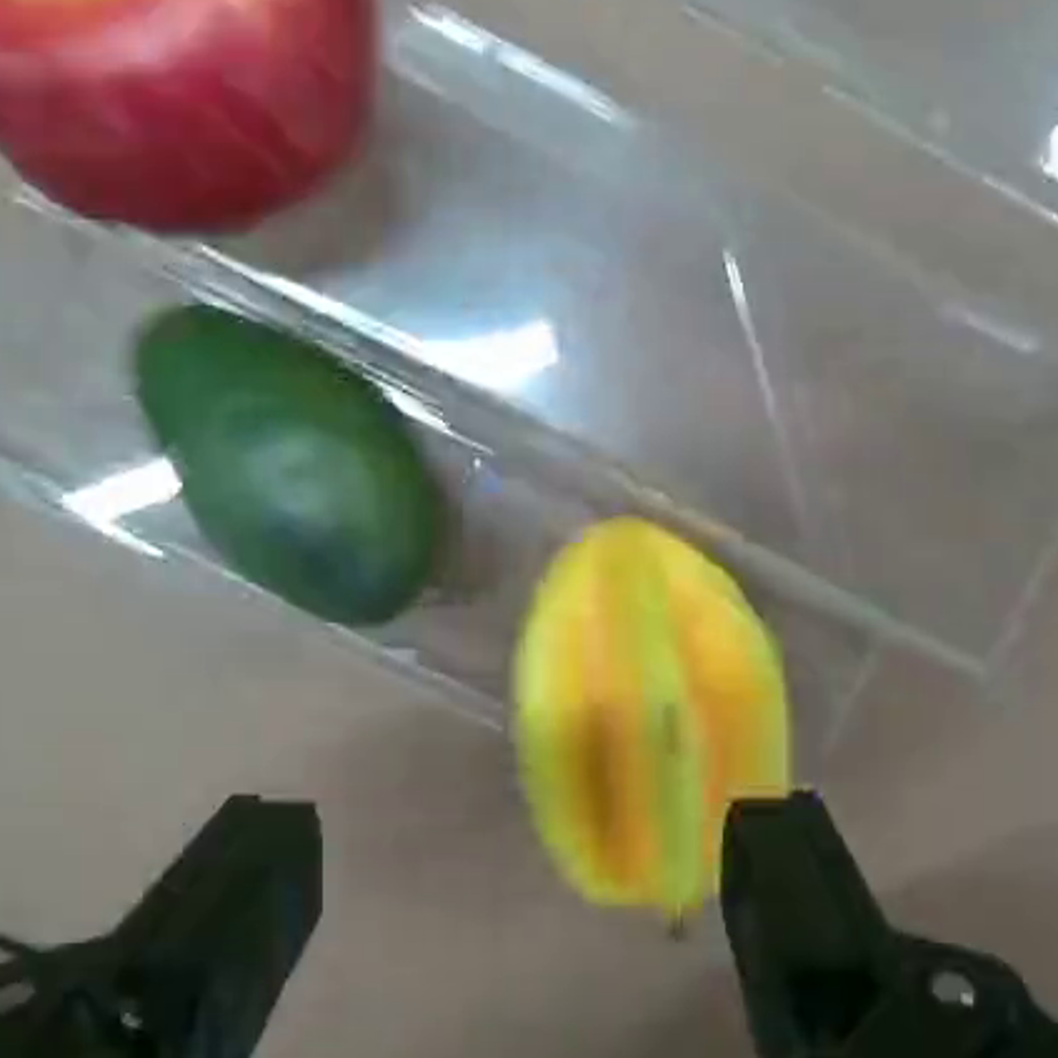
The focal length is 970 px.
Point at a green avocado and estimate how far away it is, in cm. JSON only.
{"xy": [288, 466], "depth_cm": 22.9}
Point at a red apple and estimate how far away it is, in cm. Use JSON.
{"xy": [133, 51], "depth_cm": 14.7}
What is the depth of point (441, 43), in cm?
30.4
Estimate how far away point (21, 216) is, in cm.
29.8
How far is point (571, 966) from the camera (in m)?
0.33
